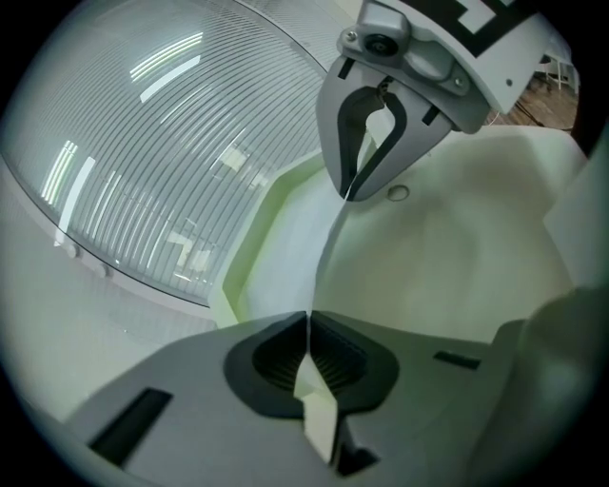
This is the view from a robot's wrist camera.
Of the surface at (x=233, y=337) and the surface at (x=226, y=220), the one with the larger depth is the surface at (x=226, y=220).
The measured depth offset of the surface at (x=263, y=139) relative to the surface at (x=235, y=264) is 8.4 centimetres.
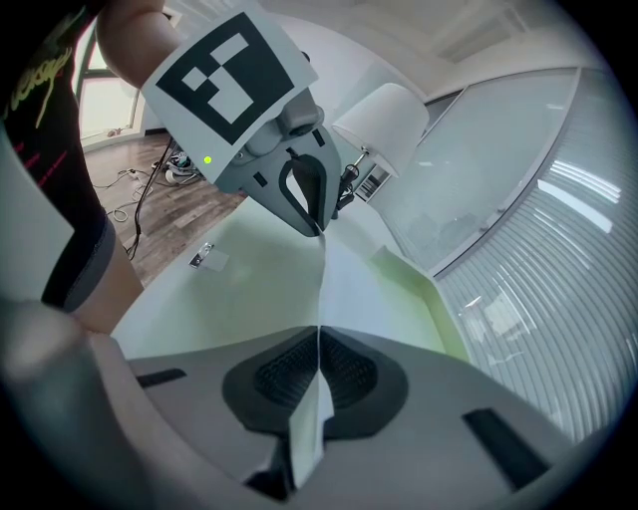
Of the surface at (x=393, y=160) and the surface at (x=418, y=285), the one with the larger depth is the surface at (x=418, y=285).
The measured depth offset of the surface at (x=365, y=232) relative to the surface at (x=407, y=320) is 22.9 centimetres.
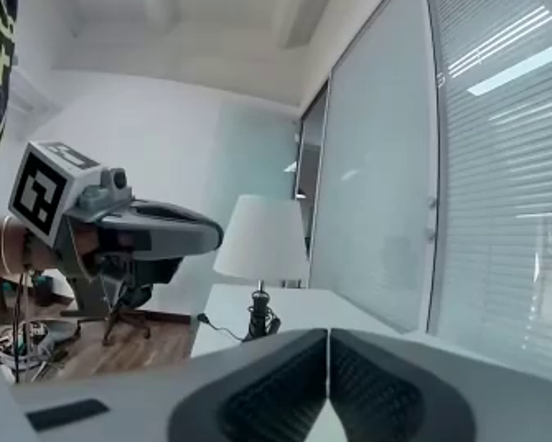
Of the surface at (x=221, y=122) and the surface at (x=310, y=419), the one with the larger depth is the surface at (x=221, y=122).
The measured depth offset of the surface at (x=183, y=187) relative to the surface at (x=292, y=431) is 199.4 centimetres.
